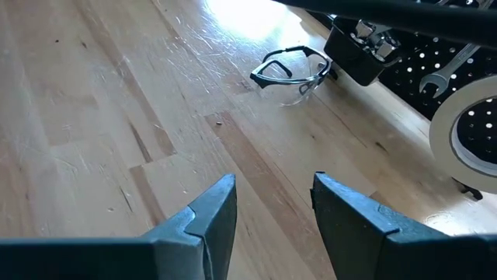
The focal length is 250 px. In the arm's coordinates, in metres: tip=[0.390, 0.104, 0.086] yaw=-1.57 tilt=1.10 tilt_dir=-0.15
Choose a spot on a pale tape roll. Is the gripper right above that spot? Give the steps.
Pale tape roll: pixel (474, 171)
Where the gripper would land: (227, 256)
Offset right in the picture: about 0.236 m
Offset up in the picture: about 0.086 m
Picture right, in the arm's axes = (cos(yaw), sin(yaw)) = (cos(-1.57), sin(-1.57)) = (0.001, -1.000)
Picture up, in the arm's axes = (-sin(yaw), cos(yaw)) = (1.000, 0.001)
Move = offset right * picture right + offset up * picture up = 0.236 * (0.001, -1.000) + 0.086 * (1.000, 0.001) = (0.086, -0.236) m
Goal = tip + move = (0.390, 0.104) + (0.086, -0.236) = (0.476, -0.132) m
Distance to move = sqrt(0.086^2 + (-0.236)^2) = 0.251 m
Lined up (within 0.02 m)? 0.251 >= 0.02, so no
